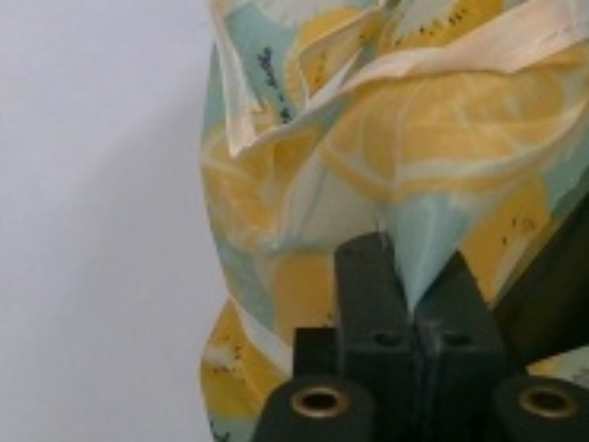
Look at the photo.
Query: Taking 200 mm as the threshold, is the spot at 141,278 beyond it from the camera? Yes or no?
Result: yes
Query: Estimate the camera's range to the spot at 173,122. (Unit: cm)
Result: about 29.5 cm
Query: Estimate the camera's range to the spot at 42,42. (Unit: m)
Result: about 0.333 m
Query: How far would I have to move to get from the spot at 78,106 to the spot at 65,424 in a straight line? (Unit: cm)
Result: about 14.3 cm
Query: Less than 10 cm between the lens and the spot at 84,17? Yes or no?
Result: no
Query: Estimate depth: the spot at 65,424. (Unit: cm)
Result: about 22.8 cm
